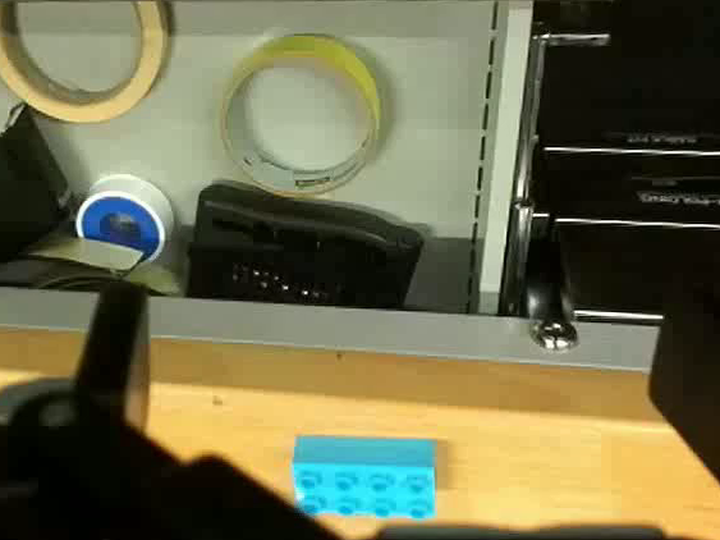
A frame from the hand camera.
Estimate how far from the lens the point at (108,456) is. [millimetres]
101
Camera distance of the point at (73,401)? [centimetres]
11.1
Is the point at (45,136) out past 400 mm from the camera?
yes
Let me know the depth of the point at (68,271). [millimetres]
556
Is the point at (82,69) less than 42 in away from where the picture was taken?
yes
